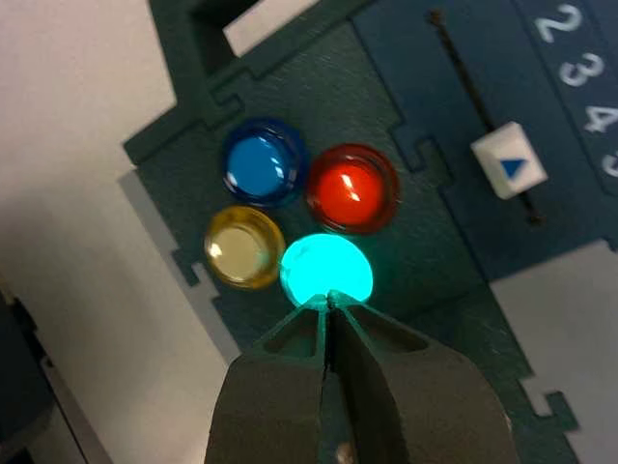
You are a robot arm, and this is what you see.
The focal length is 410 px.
measured depth of pixel column 428, row 108: 13.1cm
pixel column 564, row 77 z-depth: 12.0cm
distance camera to pixel column 391, row 374: 7.9cm
lens-to-pixel column 106, row 135 distance: 26.3cm
camera-to-pixel column 276, row 411 distance: 7.0cm
range to pixel column 243, row 431: 6.9cm
straight-line distance pixel column 276, row 411 to pixel column 243, row 431: 0.6cm
